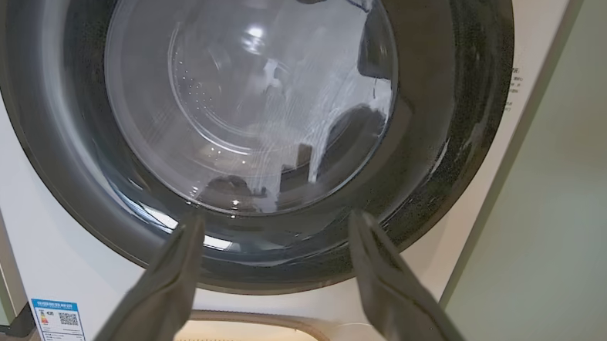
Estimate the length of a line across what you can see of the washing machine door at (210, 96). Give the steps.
Physical size: about 46.2 cm
Endpoints: (3, 96), (506, 96)
Apparent size = 506 - 3 = 503 px
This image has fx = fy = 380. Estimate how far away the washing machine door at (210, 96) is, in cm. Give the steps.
Depth = focal length * physical size / apparent size = 380 * 46.2 / 503 = 34.9 cm
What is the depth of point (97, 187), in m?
0.406
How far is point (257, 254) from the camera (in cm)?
44.0
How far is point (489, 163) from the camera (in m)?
0.422
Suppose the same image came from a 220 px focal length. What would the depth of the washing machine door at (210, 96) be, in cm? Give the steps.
Depth = focal length * physical size / apparent size = 220 * 46.2 / 503 = 20.2 cm
